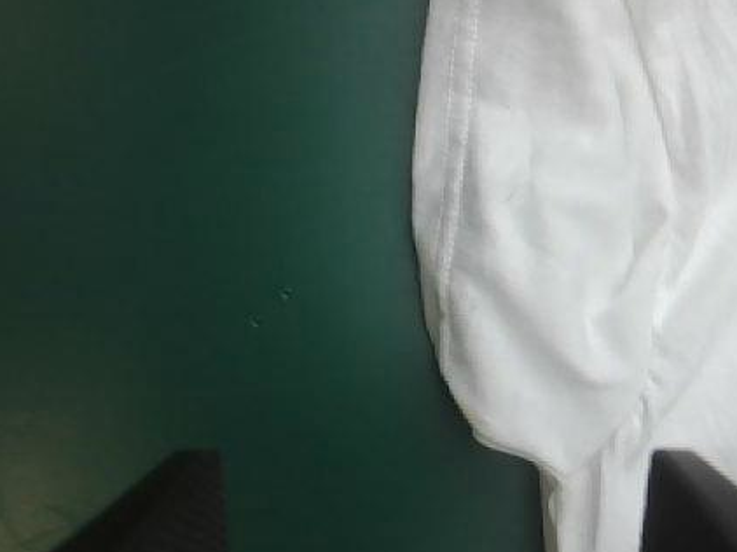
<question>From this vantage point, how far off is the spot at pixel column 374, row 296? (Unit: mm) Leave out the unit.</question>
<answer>288</answer>
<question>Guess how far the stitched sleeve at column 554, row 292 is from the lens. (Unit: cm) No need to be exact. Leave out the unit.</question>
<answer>26</answer>
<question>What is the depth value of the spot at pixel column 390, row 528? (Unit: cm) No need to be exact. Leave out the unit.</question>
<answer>28</answer>
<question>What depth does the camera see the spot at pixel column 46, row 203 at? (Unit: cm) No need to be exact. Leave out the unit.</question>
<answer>30</answer>
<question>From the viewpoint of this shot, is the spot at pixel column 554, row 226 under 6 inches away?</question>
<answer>No</answer>
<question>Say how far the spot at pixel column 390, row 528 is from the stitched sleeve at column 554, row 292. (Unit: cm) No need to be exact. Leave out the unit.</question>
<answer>9</answer>
